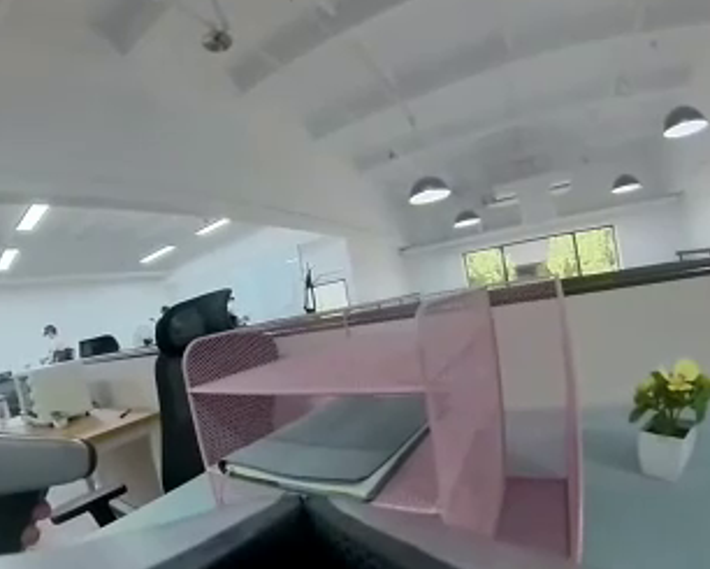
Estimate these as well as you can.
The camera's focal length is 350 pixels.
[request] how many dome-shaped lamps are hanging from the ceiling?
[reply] four dome lamps
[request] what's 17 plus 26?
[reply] 17 plus 26 is 43.
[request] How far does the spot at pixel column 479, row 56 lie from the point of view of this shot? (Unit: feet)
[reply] 12
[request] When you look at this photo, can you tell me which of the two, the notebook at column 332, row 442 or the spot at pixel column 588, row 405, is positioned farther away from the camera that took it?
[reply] spot at pixel column 588, row 405
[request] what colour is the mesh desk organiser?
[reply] the mesh organiser is pink.
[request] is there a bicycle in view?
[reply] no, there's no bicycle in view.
